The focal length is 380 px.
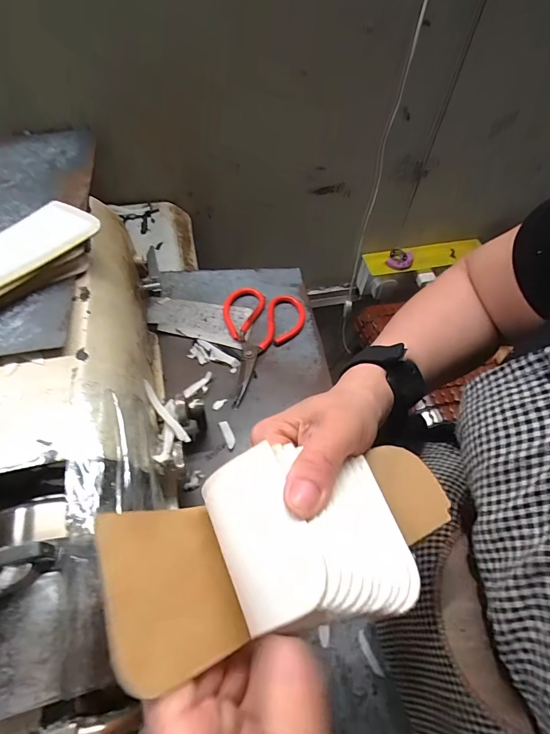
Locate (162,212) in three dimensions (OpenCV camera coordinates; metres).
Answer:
(-0.187, -0.254, 0.624)

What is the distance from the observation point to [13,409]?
0.269 meters

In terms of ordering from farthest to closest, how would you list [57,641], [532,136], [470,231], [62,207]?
1. [470,231]
2. [532,136]
3. [62,207]
4. [57,641]

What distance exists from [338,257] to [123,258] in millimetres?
556

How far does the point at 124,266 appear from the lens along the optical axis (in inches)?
16.34

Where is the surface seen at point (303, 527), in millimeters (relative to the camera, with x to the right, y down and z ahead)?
(12, 71, 169)

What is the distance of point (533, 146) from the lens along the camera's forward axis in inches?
29.79

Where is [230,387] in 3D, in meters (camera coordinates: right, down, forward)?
(-0.053, 0.024, 0.453)

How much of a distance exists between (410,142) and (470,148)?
0.398ft

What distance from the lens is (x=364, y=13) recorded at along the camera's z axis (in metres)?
0.480

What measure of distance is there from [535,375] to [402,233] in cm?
71.3

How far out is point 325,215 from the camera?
75.5cm

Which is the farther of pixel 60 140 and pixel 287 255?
pixel 287 255

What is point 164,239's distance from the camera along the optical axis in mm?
592

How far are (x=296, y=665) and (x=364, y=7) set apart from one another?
640 mm

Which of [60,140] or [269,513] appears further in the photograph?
[60,140]

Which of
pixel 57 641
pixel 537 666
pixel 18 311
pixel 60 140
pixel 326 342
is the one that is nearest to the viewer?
pixel 537 666

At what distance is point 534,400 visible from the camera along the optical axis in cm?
18.2

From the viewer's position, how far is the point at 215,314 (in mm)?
514

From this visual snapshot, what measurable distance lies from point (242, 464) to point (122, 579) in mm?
73

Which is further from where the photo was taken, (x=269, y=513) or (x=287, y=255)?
(x=287, y=255)

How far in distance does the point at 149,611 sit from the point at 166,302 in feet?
1.372

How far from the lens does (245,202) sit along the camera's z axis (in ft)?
2.343
